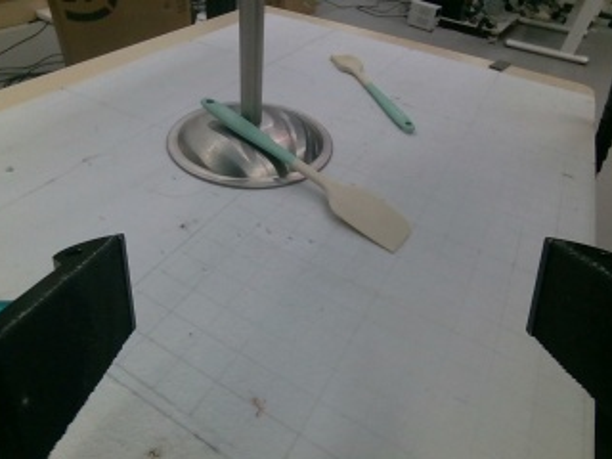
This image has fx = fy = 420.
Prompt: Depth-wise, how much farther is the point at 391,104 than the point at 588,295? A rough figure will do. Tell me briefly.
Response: Around 38 cm, I think.

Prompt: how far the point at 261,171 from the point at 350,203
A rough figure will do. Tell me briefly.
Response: Around 8 cm.

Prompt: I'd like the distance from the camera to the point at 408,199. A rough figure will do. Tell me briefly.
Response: Looks like 34 cm.

